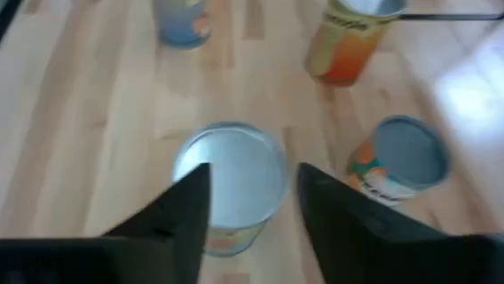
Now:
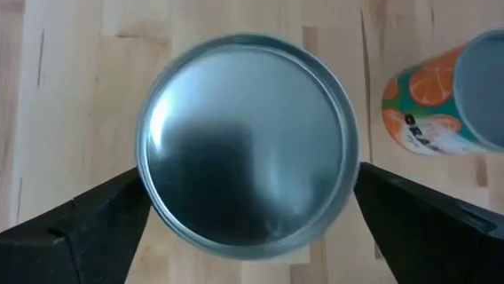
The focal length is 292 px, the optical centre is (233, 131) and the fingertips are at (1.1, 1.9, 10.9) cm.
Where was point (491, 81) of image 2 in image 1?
[399, 145]
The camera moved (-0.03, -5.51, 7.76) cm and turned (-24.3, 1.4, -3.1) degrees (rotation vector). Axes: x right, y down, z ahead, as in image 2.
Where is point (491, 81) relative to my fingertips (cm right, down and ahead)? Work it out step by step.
Match in image 1: (399, 145)
Lens distortion: small
Without the rotation = (399, 145) rotated by (24.3, -1.4, 3.1) degrees = (403, 26)
Disparity in x = 403 - 491 = -88 px
Pixels from centre = 403 - 233 = 170 px
Depth = (focal length · move right - pixels from centre · move ahead) / disparity = (292 · (-0.03) - 170 · 7.76) / (-88) = (-8.76 - 1319.2) / (-88) = -1327.96 / (-88) = 15.1 cm
Right of the camera ≈ 13.5 cm
Down from the camera ≈ -2.6 cm
From the fingertips = (right, down, depth) - fingertips = (13.5, -2.6, 15.1) - (1.1, 1.9, 10.9) = (12.4, -4.5, 4.2) cm
Is that point where the fingertips would close? no
